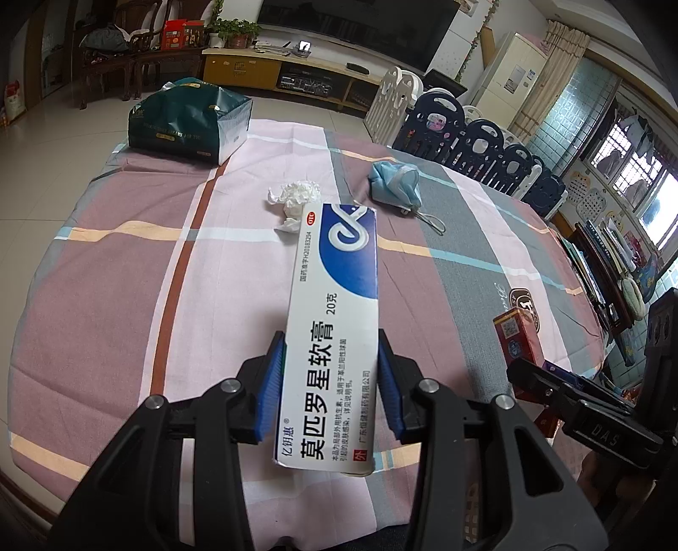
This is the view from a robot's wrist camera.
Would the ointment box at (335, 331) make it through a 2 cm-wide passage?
no
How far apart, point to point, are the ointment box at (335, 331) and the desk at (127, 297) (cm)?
16.4
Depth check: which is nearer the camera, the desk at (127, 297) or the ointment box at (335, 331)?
ointment box
